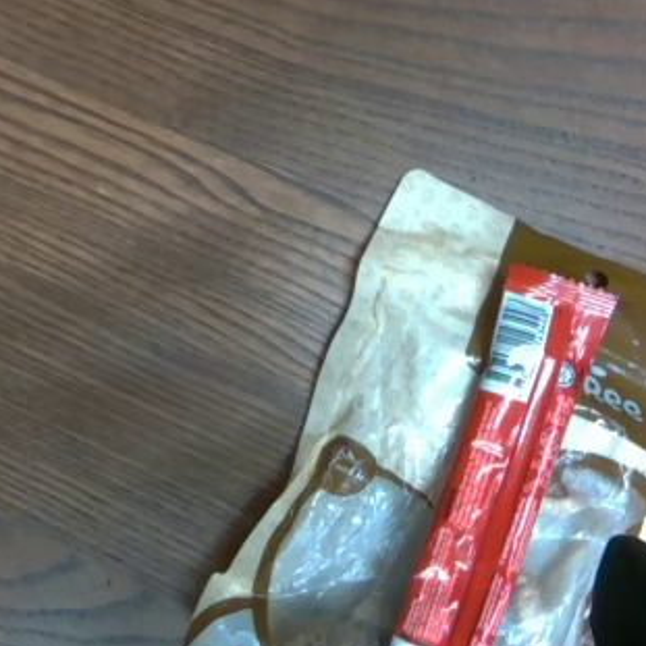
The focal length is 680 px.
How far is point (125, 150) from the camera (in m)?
0.260
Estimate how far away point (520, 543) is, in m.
0.209
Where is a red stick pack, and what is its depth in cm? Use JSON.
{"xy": [555, 312], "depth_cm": 21.4}
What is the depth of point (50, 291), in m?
0.262
